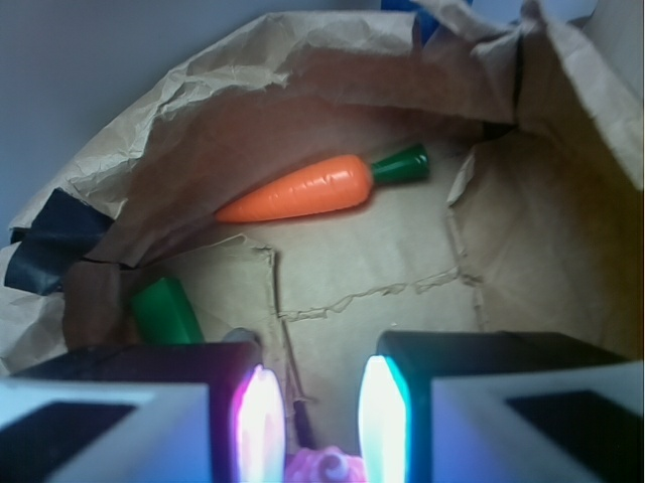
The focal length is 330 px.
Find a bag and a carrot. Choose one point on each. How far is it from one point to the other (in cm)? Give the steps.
Bag: pixel (182, 100), depth ≈ 14.0 cm
Carrot: pixel (323, 187), depth ≈ 19.1 cm
Gap in the image plane ≈ 6.9 cm
Depth gap = 19.1 - 14.0 = 5.1 cm
Total distance = √(gap in the image plane² + depth gap²) = √(6.9² + 5.1²) = 8.6 cm
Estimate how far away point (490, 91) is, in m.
0.134
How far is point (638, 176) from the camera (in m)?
0.084
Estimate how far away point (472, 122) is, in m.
0.190
